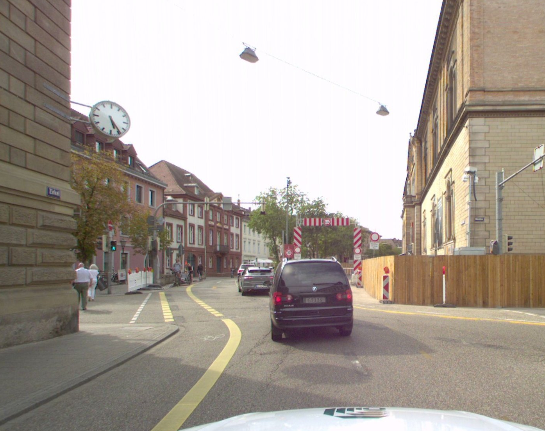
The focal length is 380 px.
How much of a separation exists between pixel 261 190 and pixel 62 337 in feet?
151

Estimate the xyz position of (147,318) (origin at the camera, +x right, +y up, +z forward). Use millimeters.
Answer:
(-3850, -3315, 12889)

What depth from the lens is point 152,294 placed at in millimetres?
21556

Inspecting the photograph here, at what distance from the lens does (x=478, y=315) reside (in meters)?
10.3

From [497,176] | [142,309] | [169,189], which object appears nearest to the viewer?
[142,309]

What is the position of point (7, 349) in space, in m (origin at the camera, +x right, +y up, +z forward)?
(-4.73, -2.49, 7.85)

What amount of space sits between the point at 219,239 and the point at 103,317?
5006cm

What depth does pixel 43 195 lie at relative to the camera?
9.18 meters

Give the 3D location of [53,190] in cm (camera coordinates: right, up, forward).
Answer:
(-455, 45, 946)

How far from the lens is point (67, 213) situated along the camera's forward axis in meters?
10.0

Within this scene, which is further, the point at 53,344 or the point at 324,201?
the point at 324,201

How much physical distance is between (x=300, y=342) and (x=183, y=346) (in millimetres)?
2367

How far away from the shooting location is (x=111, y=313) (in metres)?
14.4

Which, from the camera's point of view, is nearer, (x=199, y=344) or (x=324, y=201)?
(x=199, y=344)

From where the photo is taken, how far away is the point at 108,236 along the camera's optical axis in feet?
73.6

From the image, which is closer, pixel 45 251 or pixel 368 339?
pixel 368 339

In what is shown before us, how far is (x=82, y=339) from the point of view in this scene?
8.83m

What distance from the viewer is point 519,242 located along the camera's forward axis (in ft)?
56.6

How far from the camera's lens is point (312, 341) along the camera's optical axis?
747 cm

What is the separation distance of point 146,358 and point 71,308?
3.57 meters

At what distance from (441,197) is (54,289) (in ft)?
84.6

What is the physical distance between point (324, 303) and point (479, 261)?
9.03m

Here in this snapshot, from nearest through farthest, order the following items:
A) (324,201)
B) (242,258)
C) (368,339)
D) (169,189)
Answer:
(368,339), (324,201), (169,189), (242,258)
